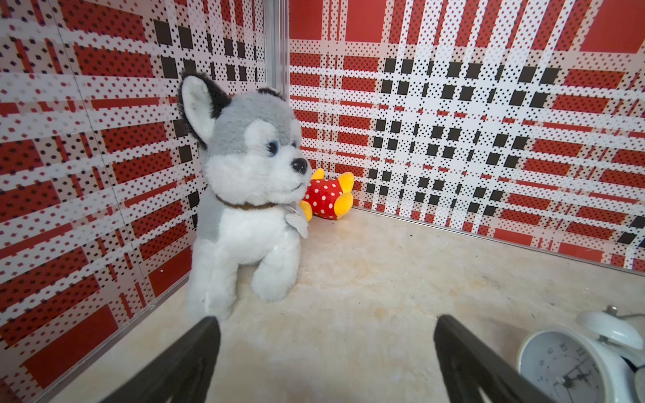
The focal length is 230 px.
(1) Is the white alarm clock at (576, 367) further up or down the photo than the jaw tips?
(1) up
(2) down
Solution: 2
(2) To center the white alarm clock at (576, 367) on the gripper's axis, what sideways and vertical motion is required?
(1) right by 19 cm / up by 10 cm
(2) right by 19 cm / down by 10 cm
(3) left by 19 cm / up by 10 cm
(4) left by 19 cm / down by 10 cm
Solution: 2
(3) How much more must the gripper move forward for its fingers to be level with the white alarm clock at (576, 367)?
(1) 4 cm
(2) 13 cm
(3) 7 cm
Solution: 1
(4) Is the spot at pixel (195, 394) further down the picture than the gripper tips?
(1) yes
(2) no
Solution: 1
